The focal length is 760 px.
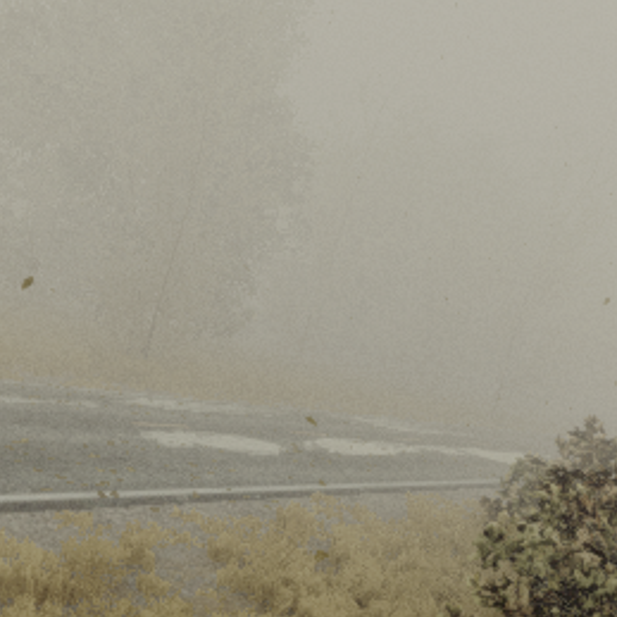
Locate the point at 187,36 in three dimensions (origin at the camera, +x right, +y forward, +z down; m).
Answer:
(-4.08, 29.06, -8.95)

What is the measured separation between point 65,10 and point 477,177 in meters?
33.0

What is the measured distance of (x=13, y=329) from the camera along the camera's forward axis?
25.7 meters

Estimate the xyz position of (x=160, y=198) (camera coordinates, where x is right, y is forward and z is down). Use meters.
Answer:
(-4.57, 25.48, -3.18)

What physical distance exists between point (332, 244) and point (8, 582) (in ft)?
113

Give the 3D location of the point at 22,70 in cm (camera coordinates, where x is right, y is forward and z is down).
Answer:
(-1020, 3050, -816)

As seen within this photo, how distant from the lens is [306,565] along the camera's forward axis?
9515 millimetres

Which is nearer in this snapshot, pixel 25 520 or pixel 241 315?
pixel 25 520

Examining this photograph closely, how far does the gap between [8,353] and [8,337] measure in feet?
11.0

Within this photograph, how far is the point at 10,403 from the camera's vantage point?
48.5ft

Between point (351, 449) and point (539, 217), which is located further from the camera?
point (539, 217)

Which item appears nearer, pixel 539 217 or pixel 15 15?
pixel 15 15

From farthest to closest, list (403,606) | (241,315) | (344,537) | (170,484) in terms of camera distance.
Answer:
(241,315) → (170,484) → (344,537) → (403,606)

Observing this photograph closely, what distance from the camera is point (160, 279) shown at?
1092 inches

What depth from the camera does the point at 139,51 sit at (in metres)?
34.5

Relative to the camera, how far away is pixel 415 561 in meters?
11.0

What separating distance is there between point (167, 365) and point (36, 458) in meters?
15.8

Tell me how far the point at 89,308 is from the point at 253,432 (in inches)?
944

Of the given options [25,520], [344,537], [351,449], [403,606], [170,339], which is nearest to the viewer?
[403,606]

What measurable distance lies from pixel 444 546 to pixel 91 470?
5612 millimetres

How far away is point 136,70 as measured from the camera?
1171 inches

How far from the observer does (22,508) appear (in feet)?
31.8
